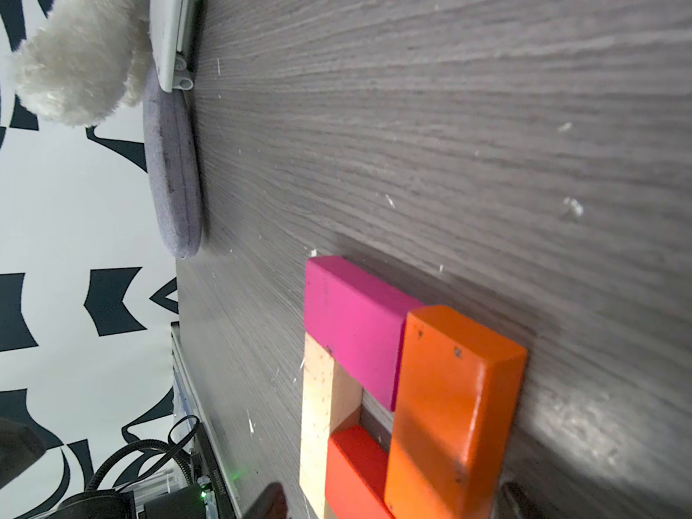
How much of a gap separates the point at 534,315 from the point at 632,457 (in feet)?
0.103

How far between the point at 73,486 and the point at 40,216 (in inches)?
16.73

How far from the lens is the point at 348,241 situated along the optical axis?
14.7 centimetres

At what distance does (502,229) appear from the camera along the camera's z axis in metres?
0.085

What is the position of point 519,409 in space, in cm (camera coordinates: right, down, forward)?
(4.2, 3.4, 8.3)

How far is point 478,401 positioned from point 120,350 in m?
0.680

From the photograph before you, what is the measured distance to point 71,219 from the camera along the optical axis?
0.558m

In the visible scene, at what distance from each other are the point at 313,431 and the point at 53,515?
327 millimetres

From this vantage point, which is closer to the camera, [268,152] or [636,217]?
[636,217]

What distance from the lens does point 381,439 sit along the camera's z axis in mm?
136

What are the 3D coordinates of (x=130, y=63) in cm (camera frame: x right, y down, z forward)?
(-18.5, -16.0, 37.2)

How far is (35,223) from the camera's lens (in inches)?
21.38

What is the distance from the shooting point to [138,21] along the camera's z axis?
1.176ft

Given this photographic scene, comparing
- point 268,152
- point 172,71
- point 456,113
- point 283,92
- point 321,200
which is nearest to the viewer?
point 456,113

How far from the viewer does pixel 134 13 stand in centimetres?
35.3

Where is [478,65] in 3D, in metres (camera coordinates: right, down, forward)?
(0.033, -0.044, 0.089)

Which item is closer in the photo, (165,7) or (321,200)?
(321,200)

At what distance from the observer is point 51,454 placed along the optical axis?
0.633 metres

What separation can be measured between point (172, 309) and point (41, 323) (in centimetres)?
15.7

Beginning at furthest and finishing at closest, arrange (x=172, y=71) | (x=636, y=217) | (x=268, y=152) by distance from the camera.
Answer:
(x=172, y=71) > (x=268, y=152) > (x=636, y=217)

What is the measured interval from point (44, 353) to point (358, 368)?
64.1 centimetres

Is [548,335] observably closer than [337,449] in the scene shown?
Yes

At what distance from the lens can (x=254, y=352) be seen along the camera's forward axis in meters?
0.267
